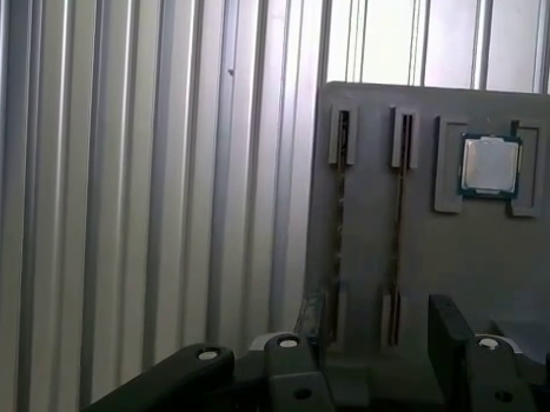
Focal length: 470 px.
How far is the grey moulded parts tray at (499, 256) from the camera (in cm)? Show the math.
Actual size ~ 14.2 cm
Edges: (469, 321), (484, 91)
Size in the image = sqrt((484 - 469)**2 + (321 - 91)**2) = 230 px
Distance from the camera = focal length * actual size / size in the image = 470 * 14.2 / 230 = 29.0 cm
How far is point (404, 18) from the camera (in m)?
0.28
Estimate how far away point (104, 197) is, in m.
0.29
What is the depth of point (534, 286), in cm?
28.7
